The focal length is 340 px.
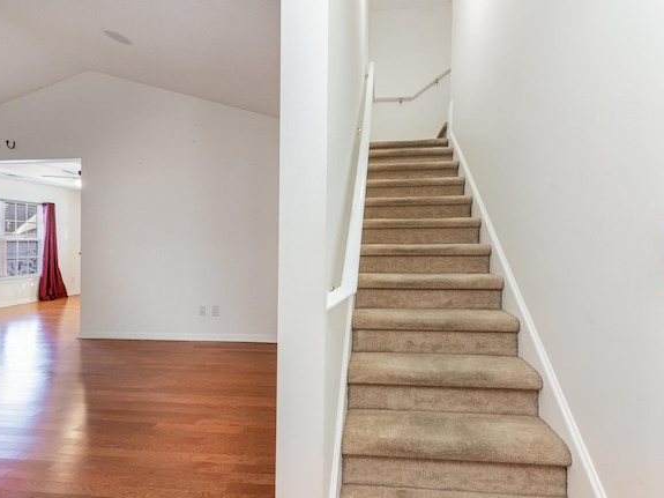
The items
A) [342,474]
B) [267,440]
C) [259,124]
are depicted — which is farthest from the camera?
[259,124]

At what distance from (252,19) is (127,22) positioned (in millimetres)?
1164

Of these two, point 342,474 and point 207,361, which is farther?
point 207,361

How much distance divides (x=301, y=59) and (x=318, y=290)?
75 centimetres

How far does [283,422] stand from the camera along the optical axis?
1138mm

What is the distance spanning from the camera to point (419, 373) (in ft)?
5.14

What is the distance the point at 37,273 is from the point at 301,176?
27.6ft

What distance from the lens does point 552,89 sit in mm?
1496

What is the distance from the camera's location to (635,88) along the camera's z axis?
1009 millimetres

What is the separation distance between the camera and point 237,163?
4.24 metres

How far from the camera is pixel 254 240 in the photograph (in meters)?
4.21

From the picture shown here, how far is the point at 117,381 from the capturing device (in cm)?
295

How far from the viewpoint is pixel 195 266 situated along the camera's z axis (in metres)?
4.27

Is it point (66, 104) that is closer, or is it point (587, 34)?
point (587, 34)

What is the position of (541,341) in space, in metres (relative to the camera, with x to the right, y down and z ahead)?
(0.97, 0.43, 1.56)

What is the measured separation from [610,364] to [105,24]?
13.7 feet

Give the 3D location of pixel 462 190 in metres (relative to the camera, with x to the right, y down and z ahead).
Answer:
(1.10, -0.49, 2.86)

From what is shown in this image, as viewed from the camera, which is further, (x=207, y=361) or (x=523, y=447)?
(x=207, y=361)

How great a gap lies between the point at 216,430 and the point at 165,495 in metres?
0.53

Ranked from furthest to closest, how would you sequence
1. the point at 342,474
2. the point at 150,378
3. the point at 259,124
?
the point at 259,124 → the point at 150,378 → the point at 342,474

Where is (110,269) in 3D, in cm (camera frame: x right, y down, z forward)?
(-276, 26, 436)

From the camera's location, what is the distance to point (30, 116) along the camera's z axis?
4.46 m

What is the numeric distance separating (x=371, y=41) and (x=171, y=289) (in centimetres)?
430
